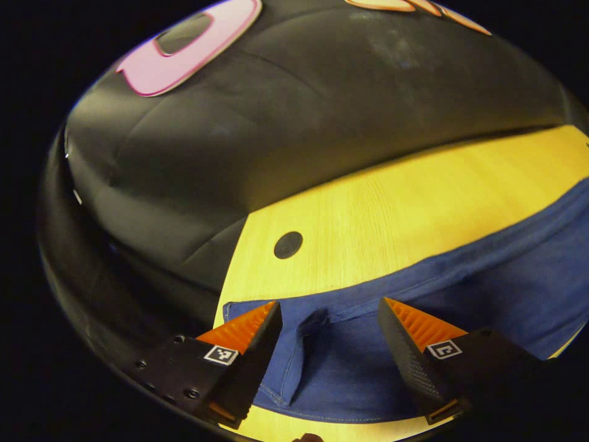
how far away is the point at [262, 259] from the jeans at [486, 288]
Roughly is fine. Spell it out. Thirty centimetres
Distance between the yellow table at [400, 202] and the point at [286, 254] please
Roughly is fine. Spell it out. Eighteen centimetres
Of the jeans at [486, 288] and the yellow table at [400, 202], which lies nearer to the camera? The jeans
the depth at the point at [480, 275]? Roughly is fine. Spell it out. Eleven centimetres
